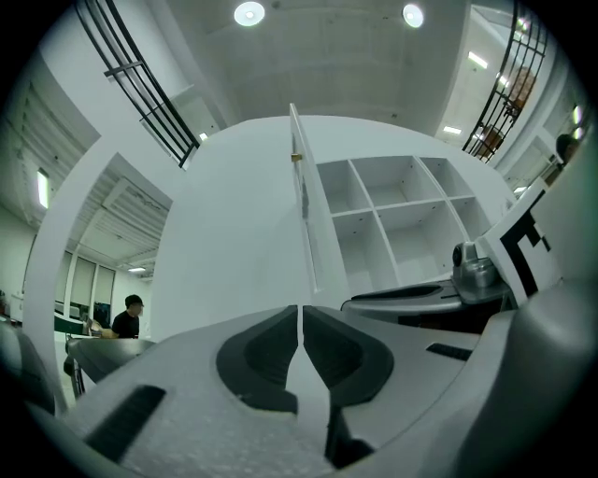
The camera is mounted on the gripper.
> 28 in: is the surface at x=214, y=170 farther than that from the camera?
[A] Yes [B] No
A
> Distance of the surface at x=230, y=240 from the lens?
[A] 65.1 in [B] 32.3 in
B
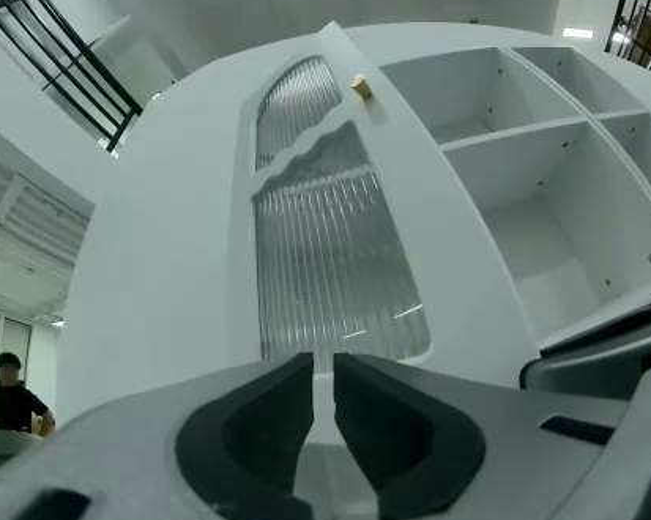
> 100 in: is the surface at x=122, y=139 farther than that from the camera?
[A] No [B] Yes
A
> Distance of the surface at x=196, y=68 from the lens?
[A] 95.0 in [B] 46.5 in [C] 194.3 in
A
